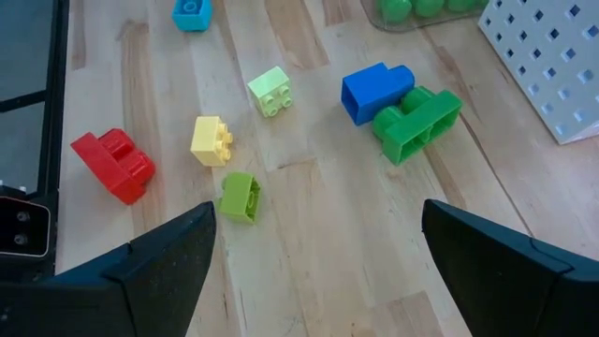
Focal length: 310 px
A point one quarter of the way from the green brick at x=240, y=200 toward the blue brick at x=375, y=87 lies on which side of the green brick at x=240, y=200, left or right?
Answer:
Right
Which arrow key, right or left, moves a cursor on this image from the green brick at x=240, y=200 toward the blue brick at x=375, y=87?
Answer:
Right
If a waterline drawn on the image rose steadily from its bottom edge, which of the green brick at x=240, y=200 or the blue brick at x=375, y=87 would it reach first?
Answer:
The green brick
